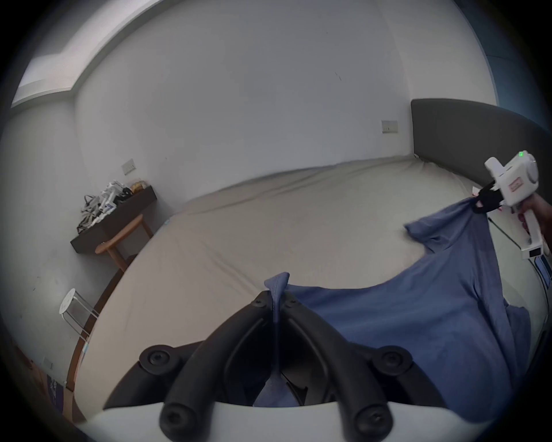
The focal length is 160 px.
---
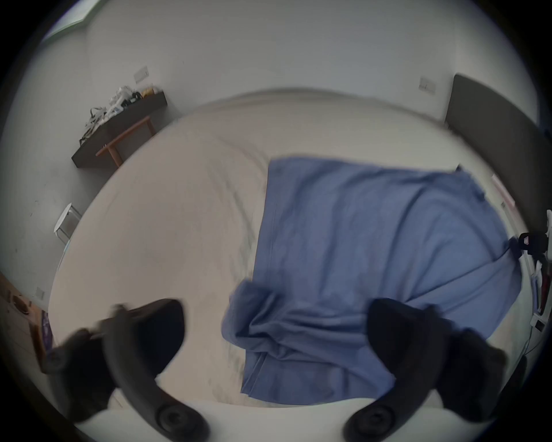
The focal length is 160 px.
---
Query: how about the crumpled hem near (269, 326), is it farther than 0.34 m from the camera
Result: No
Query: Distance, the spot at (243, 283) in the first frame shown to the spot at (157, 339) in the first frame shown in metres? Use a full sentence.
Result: Measured point to point, the spot at (243, 283) in the first frame shown and the spot at (157, 339) in the first frame shown are 0.281 m apart.
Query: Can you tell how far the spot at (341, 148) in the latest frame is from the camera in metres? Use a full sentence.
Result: The depth of the spot at (341, 148) in the latest frame is 0.347 m.
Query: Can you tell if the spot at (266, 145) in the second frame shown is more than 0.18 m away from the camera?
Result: Yes
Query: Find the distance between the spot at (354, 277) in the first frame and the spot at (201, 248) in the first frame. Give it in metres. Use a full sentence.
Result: The distance from the spot at (354, 277) in the first frame to the spot at (201, 248) in the first frame is 0.516 m.
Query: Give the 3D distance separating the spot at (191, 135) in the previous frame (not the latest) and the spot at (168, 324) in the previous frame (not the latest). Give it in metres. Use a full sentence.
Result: The segment joining the spot at (191, 135) in the previous frame (not the latest) and the spot at (168, 324) in the previous frame (not the latest) has a length of 1.128 m.
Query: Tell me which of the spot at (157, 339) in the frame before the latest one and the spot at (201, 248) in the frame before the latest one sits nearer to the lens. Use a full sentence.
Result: Of the two, the spot at (157, 339) in the frame before the latest one and the spot at (201, 248) in the frame before the latest one, the one nearest the camera is the spot at (157, 339) in the frame before the latest one.
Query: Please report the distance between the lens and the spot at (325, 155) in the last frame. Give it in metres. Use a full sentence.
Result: The distance from the camera to the spot at (325, 155) in the last frame is 0.329 m.
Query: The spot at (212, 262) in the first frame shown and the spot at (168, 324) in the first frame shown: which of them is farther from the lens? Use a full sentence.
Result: Checking the spot at (212, 262) in the first frame shown against the spot at (168, 324) in the first frame shown, the farther from the camera turns out to be the spot at (212, 262) in the first frame shown.
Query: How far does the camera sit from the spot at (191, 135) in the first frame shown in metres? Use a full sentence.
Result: The spot at (191, 135) in the first frame shown sits 0.951 m from the camera.
